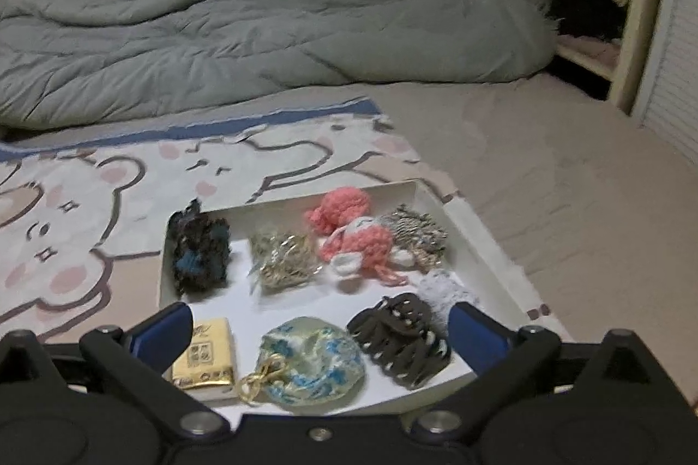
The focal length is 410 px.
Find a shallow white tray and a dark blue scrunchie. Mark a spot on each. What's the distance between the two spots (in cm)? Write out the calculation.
Shallow white tray: at (455, 252), depth ≈ 44.7 cm
Dark blue scrunchie: at (200, 252), depth ≈ 40.8 cm
Gap across the image ≈ 27.9 cm
Depth gap = 44.7 - 40.8 = 3.9 cm
Total distance = √(gap across the image² + depth gap²) = √(27.9² + 3.9²) = 28.2 cm
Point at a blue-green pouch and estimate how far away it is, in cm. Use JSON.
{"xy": [315, 364], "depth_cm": 32.7}
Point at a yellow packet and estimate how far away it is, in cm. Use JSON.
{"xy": [206, 353], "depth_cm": 33.0}
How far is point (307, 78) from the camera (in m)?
0.921
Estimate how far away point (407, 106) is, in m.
0.858
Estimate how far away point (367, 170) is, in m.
0.616
